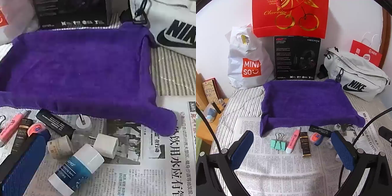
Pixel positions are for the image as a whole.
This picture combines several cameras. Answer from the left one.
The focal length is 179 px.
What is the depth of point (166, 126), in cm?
25.1
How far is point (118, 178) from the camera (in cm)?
22.1
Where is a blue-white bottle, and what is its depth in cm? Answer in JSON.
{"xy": [76, 171], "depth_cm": 19.9}
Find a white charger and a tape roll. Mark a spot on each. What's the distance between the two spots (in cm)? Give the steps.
White charger: pixel (107, 145), depth ≈ 23.1 cm
Tape roll: pixel (60, 148), depth ≈ 22.9 cm
Offset across the image ≈ 6.6 cm
Depth offset = 23.1 − 22.9 = 0.2 cm
Distance = √(offset across the image² + depth offset²) = √(6.6² + 0.2²) = 6.6 cm
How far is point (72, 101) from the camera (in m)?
0.27
